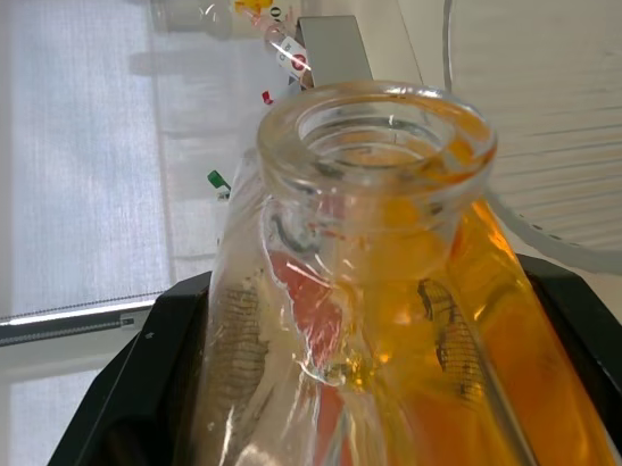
Which of the spot at pixel (41,150) and the spot at pixel (408,10) is the camera farther from?
A) the spot at pixel (41,150)
B) the spot at pixel (408,10)
A)
Which of the spot at pixel (119,307) and the spot at pixel (616,371) is the camera farther from?
A) the spot at pixel (616,371)
B) the spot at pixel (119,307)
B)
Camera-to-spot at pixel (331,266) range?
A) 27.4 centimeters
B) 14.2 centimeters
C) 3.8 centimeters
D) 7.3 centimeters
D)
How far into the scene is the spot at pixel (177,340), counting from the camera?
A) 6.7 centimeters
B) 12.5 centimeters
C) 3.6 centimeters
D) 23.4 centimeters
A)
Depth of the spot at pixel (604,340) from the viewer?
A) 42.7 centimeters
B) 12.1 centimeters
C) 6.4 centimeters
D) 22.7 centimeters
C)
